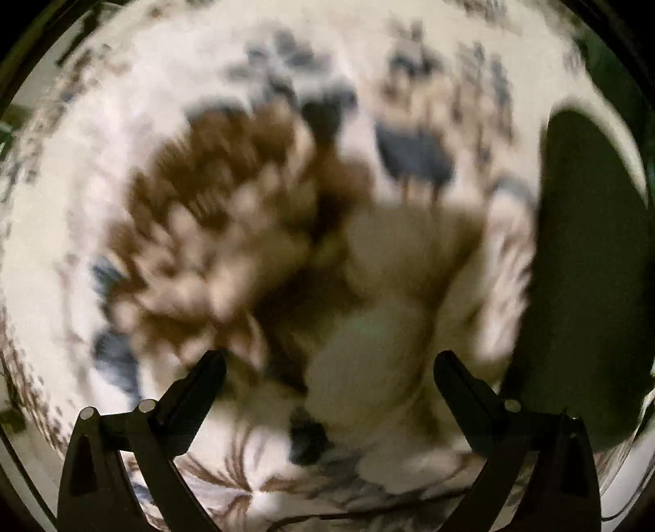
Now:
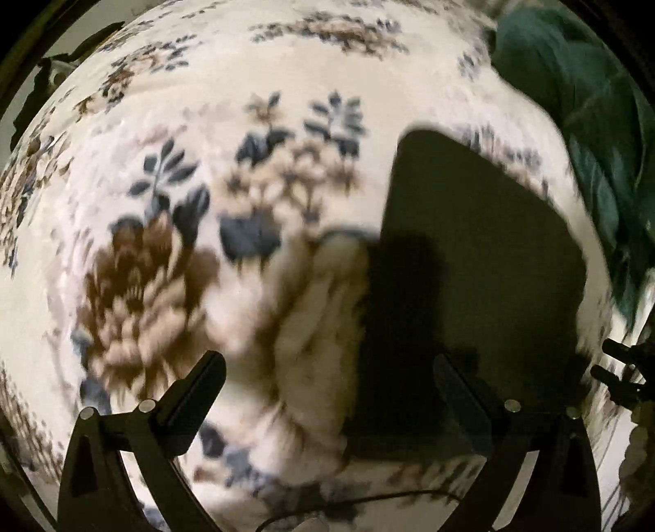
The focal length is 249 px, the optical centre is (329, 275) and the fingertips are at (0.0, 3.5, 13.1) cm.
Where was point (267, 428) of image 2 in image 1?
[395, 425]
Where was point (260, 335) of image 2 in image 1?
[425, 291]
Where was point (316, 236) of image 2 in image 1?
[490, 179]
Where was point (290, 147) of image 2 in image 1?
[449, 75]
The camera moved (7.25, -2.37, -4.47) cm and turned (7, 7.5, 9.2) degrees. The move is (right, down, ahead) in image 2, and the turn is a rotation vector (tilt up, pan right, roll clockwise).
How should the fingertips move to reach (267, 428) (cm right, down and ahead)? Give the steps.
Same point in image 1: (395, 425)
Lens distortion: too large to triangulate
Depth by eye ≈ 14.0 cm
Right of the camera ≈ -4.1 cm
Down from the camera ≈ 10.2 cm
Offset = (right, down, depth) - fingertips = (-4.1, 10.2, 14.0) - (0.0, 3.5, 13.1) = (-4.1, 6.7, 0.9) cm
Would the fingertips close on that exact spot? no
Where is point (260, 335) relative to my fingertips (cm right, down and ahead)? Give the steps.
Same point in image 1: (425, 291)
Lens distortion: small
With the camera's turn undone = (425, 291) rotated by (-7, -7.5, -9.2) degrees = (394, 308)
Shift in x = 394 - 260 = 134 px
Pixels from centre = 394 - 329 = 65 px
Depth = (focal length · move right - pixels from centre · move ahead) / shift = (249 · 7.25 - 65 · (-4.47)) / 134 = (1805.25 - (-290.55)) / 134 = 2095.8 / 134 = 15.6 cm
Right of the camera ≈ -4.5 cm
Down from the camera ≈ 4.0 cm
Offset = (right, down, depth) - fingertips = (-4.5, 4.0, 15.6) - (0.0, 3.5, 13.1) = (-4.5, 0.5, 2.5) cm
Would the fingertips close on that exact spot? no
